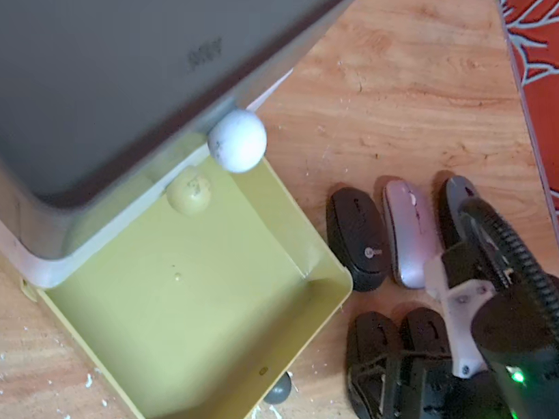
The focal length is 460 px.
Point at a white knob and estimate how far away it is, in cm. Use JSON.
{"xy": [235, 140], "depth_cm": 21.0}
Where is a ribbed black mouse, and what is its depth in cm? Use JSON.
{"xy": [358, 239], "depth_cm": 45.0}
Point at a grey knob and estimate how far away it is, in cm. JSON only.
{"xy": [280, 387], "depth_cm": 36.6}
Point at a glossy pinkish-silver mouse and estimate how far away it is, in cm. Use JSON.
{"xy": [412, 231], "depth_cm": 48.4}
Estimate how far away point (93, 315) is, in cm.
34.9
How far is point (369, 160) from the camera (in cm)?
50.5
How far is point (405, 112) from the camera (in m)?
0.545
